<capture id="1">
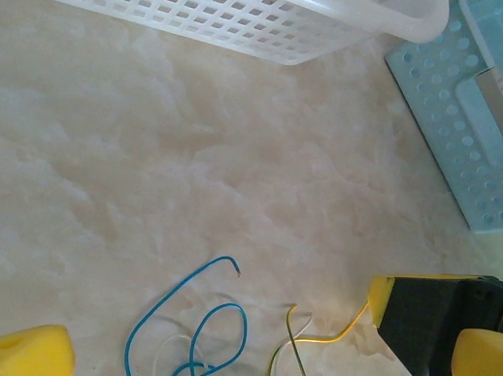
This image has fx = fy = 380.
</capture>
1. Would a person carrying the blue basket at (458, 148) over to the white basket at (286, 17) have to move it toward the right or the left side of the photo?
left
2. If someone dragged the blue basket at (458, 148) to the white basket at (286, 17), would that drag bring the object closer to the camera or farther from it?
closer
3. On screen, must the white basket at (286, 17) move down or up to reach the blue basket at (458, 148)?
down
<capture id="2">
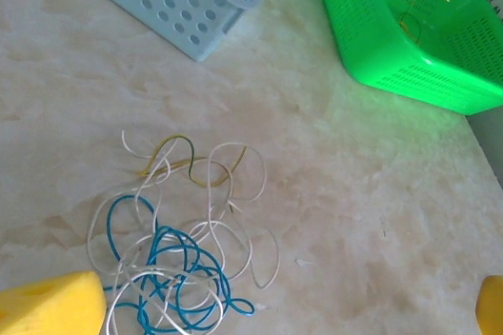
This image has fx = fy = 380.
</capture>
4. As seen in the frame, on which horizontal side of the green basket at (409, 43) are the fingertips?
left
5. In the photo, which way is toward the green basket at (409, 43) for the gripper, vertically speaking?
up
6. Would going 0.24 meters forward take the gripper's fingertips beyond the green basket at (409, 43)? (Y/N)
N.
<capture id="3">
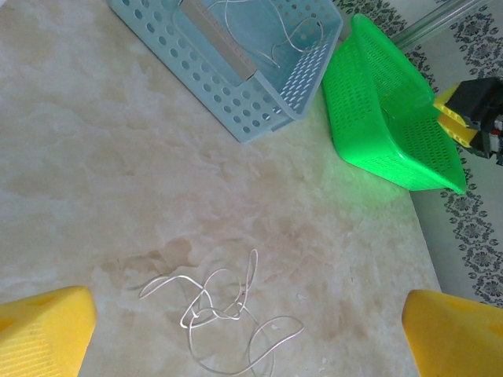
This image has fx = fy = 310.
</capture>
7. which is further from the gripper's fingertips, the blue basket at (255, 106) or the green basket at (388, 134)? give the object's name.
green basket
